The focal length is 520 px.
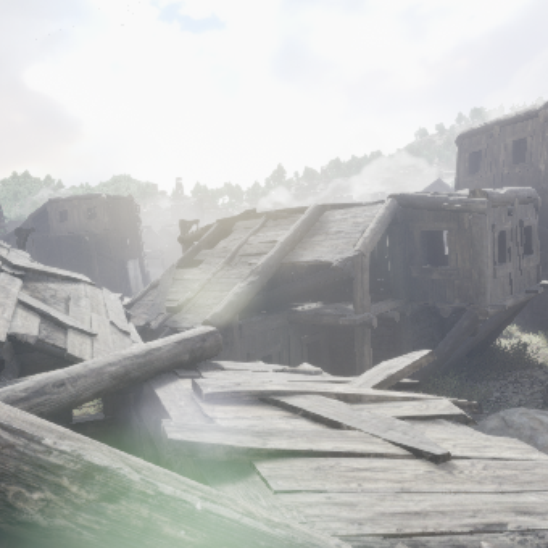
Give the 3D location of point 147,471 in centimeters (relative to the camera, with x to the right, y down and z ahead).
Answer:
(-48, 75, 182)

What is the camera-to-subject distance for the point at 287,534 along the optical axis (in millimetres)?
2001

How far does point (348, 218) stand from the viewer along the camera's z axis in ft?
52.4

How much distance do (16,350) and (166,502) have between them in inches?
375

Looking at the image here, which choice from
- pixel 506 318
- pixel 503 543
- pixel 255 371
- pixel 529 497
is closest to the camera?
pixel 503 543

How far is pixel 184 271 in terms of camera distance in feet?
57.4

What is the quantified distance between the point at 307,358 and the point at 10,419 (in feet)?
49.3

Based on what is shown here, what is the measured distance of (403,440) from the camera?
416cm

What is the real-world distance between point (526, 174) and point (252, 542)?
919 inches

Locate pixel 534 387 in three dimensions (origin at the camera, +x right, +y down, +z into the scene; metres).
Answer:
(7.47, 3.46, 15.98)

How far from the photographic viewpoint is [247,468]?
3.46 meters

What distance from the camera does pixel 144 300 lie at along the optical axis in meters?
16.7

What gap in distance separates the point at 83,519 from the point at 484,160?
25455 millimetres

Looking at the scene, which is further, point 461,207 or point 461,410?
point 461,207

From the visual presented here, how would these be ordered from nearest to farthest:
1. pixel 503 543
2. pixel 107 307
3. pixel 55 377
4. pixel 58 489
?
pixel 58 489
pixel 503 543
pixel 55 377
pixel 107 307

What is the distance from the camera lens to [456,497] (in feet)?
11.1

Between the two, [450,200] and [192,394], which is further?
[450,200]

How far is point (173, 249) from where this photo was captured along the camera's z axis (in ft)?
226

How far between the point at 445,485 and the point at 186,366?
3.67 meters

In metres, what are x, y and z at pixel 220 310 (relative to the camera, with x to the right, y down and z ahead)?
(-1.47, 1.01, 13.43)

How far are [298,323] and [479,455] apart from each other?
11.1m

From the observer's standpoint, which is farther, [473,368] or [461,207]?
[473,368]

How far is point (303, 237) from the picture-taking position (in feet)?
52.8
